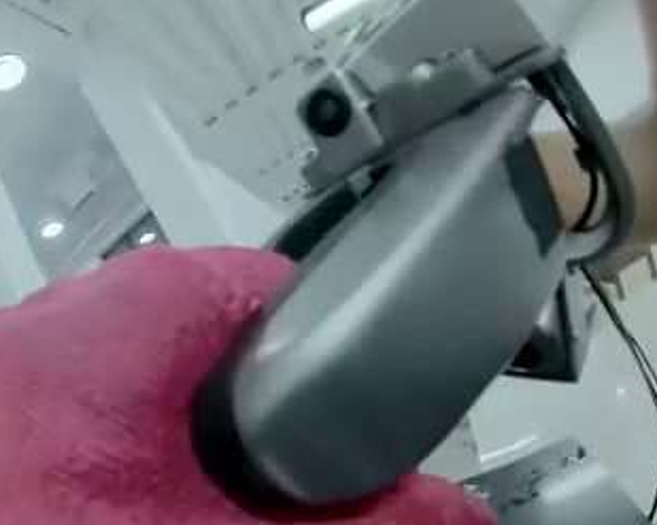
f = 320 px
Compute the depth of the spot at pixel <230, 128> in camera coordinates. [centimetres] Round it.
roughly 321 centimetres

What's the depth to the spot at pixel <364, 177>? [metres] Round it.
roughly 0.13 metres

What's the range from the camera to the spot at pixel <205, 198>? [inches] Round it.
roughly 51 inches

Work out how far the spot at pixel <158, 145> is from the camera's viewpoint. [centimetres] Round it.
roughly 132 centimetres

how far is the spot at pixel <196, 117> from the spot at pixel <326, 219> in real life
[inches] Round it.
roughly 124 inches

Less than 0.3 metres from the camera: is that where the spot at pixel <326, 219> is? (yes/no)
yes

